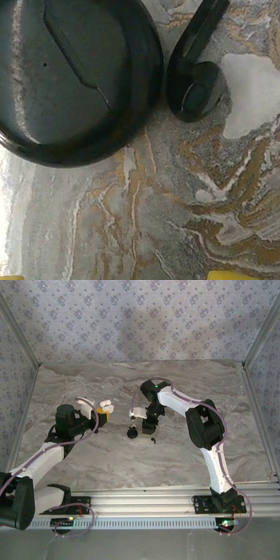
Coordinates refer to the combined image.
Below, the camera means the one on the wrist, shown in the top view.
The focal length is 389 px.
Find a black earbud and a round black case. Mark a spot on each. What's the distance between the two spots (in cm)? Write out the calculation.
Black earbud: pixel (194, 69), depth ~ 8.9 cm
Round black case: pixel (62, 63), depth ~ 8.7 cm
Offset in the image plane ~ 3.0 cm
Depth offset = 8.9 - 8.7 = 0.2 cm
Total distance = sqrt(offset in the image plane**2 + depth offset**2) = sqrt(3.0**2 + 0.2**2) = 3.0 cm
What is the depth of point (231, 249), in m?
0.102
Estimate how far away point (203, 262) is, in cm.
10.5
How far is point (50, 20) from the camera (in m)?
0.087
